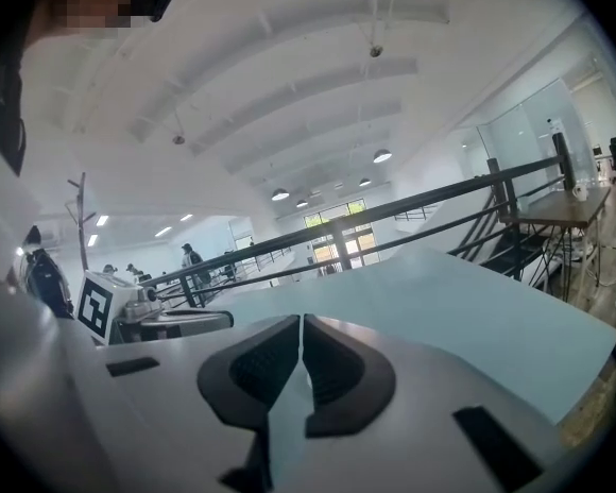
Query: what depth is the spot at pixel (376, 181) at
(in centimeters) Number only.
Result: 616.1
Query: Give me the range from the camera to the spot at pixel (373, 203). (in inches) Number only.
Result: 252.1
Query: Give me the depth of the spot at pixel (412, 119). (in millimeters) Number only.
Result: 3097
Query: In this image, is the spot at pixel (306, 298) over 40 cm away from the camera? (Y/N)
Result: Y
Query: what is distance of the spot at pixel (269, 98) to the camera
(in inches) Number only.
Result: 97.6
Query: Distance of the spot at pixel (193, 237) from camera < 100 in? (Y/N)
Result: N
